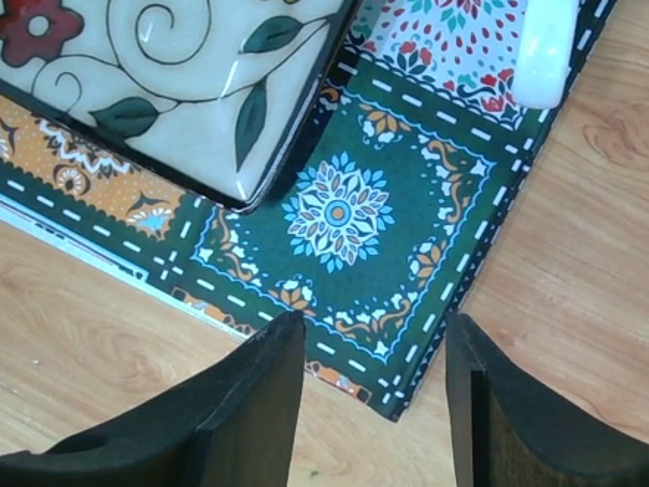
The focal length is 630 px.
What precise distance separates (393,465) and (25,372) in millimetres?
193

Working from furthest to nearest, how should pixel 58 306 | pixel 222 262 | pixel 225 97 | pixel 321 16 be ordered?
1. pixel 58 306
2. pixel 222 262
3. pixel 225 97
4. pixel 321 16

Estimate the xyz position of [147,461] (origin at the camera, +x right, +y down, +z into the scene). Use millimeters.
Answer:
(-17, 22, 65)

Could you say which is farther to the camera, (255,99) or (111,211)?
(111,211)

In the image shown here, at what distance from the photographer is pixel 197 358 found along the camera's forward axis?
317mm

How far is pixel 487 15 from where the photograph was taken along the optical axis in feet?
0.837

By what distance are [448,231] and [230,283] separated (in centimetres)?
10.4

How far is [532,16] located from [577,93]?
8.7 cm

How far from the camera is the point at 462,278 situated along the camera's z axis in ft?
0.883

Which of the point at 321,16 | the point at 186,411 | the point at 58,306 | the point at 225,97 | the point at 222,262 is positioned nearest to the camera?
the point at 186,411

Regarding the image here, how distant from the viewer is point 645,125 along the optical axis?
0.250 m

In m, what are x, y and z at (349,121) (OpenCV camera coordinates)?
(0.012, -0.053, 0.277)

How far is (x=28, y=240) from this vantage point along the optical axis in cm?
32.7

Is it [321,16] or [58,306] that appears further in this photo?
[58,306]

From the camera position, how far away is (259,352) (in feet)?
0.378

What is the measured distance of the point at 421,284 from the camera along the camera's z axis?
276mm

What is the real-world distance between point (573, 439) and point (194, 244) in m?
0.248

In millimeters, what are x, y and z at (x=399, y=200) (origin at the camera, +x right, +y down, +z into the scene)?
(34, -19, 276)

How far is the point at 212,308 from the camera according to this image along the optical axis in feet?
1.003

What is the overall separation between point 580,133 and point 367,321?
12.4 centimetres

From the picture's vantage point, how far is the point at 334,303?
11.44 inches

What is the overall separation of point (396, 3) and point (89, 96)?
13.8 centimetres

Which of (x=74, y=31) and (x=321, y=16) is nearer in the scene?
(x=321, y=16)
